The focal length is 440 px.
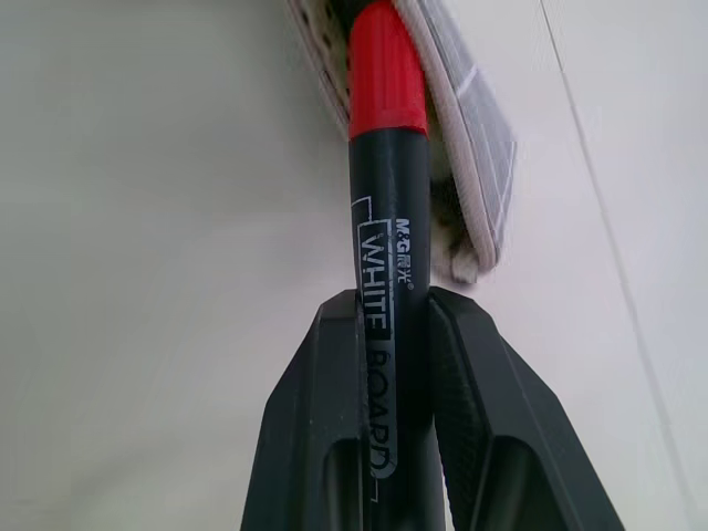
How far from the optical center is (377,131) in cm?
9.0

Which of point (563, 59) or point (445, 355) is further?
point (563, 59)

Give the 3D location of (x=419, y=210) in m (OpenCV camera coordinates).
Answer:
(0.015, -0.011, 0.091)

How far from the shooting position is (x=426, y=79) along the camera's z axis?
0.319ft

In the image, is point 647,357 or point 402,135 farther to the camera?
point 647,357

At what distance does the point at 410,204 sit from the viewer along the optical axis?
8.9cm

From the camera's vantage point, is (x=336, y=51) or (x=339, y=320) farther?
(x=336, y=51)

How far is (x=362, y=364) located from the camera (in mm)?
70

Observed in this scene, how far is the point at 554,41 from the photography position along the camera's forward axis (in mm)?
282

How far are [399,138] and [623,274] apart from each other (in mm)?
273

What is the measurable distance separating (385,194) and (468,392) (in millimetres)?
43

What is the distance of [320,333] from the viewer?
74 mm

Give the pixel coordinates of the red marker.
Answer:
[387, 166]

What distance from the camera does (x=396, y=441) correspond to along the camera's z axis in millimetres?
82

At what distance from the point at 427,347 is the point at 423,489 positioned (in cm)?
2.7

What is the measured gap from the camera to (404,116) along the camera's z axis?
3.57 inches

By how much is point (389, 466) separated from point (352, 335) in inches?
1.13

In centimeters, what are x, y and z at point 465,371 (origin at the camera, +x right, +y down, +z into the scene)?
(1.8, 1.6, 6.7)
